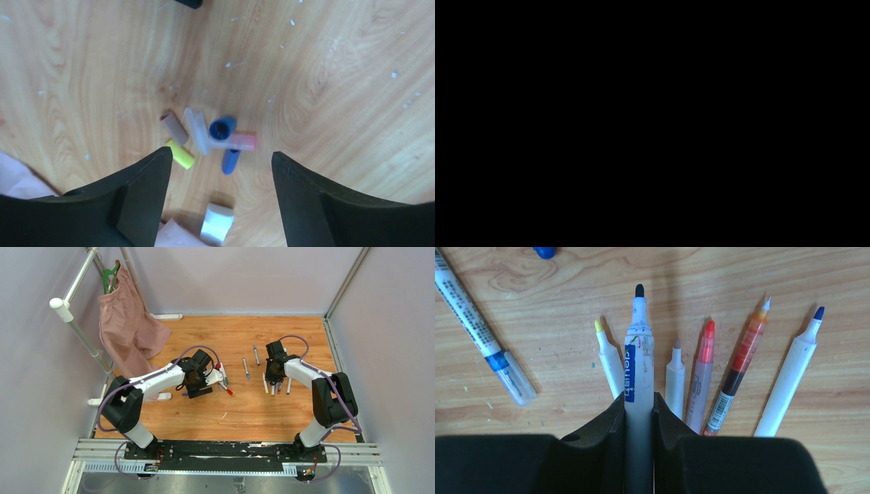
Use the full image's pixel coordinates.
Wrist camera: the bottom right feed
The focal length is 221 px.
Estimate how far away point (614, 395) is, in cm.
15.9
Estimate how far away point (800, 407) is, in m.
0.16
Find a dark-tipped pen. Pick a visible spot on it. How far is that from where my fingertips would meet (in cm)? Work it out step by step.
Where the fingertips would meet: pixel (641, 398), depth ≈ 14.9 cm
Dark-tipped pen: pixel (638, 360), depth ≈ 10.5 cm
Ahead = object depth − fingertip depth = 10.5 − 14.9 = -4.4 cm
Right of the fingertips ≈ 0.0 cm
Down from the fingertips ≈ -2.4 cm
Distance = √(ahead² + right² + down²) = √((-4.4)² + 0.0² + (-2.4)²) = 5.0 cm
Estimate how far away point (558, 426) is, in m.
0.18
